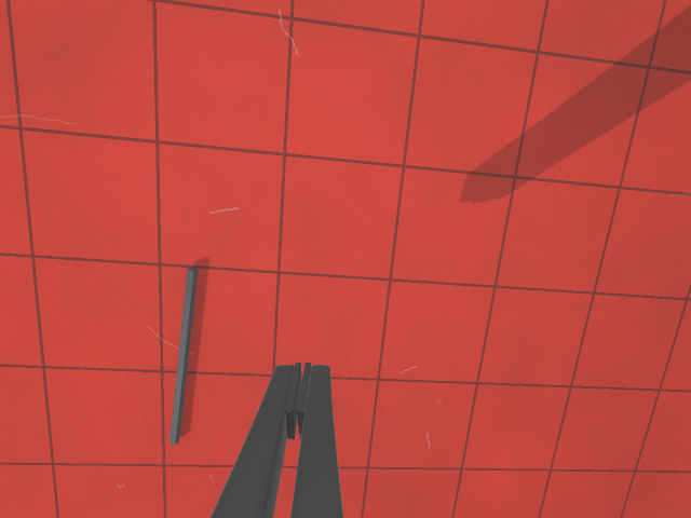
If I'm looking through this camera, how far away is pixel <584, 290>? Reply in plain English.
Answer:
The camera is separated from pixel <584, 290> by 13.4 cm.
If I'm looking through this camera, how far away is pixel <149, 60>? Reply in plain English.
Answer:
The camera is separated from pixel <149, 60> by 10.6 cm.
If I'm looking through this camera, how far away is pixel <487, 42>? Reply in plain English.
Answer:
The camera is separated from pixel <487, 42> by 11.2 cm.
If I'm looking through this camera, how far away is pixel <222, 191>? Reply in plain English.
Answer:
The camera is separated from pixel <222, 191> by 11.5 cm.
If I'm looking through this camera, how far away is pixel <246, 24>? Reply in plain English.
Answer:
The camera is separated from pixel <246, 24> by 10.6 cm.
